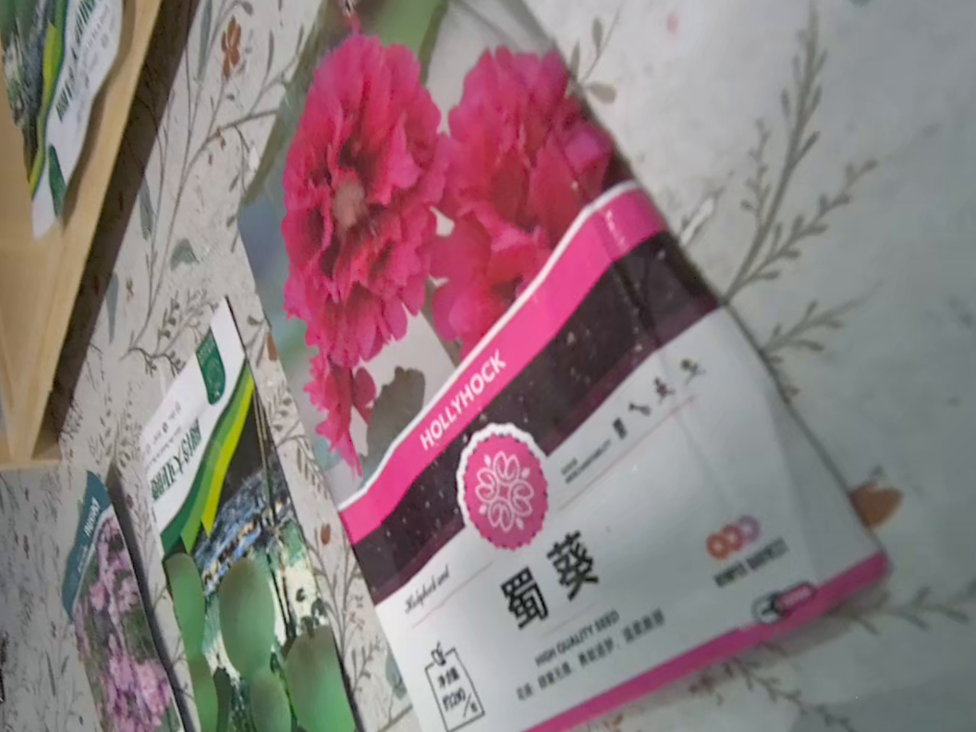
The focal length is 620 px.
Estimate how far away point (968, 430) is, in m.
0.080
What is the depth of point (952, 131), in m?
0.079
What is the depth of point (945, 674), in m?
0.083
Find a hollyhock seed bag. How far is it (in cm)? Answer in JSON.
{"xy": [597, 515], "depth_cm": 11.8}
